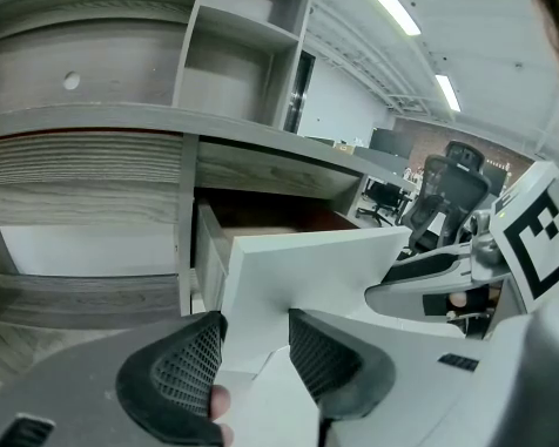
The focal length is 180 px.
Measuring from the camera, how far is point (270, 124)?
45.3 centimetres

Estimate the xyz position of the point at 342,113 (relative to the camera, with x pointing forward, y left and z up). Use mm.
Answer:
(3693, -1490, 2530)

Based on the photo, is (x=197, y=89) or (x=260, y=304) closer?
(x=260, y=304)

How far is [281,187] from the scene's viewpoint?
0.625ft

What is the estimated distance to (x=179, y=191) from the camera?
0.120 m

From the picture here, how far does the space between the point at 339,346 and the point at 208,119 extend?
0.121 m

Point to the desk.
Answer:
[36, 166]

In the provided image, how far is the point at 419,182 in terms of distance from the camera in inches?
69.36

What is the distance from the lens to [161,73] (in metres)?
0.307

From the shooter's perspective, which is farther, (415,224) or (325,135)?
(325,135)

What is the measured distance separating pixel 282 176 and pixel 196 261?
0.119 m

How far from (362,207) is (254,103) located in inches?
123.99

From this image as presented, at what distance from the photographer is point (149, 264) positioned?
0.391 meters

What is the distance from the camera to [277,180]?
0.588ft

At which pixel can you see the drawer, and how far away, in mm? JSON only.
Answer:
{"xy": [305, 271], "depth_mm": 108}

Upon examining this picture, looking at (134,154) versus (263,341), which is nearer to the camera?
(134,154)

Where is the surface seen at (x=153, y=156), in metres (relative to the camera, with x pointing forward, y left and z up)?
(0.099, 0.084, 0.047)

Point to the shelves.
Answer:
[119, 48]

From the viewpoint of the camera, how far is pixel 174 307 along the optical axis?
1.288ft

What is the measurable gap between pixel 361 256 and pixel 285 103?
43.8 centimetres
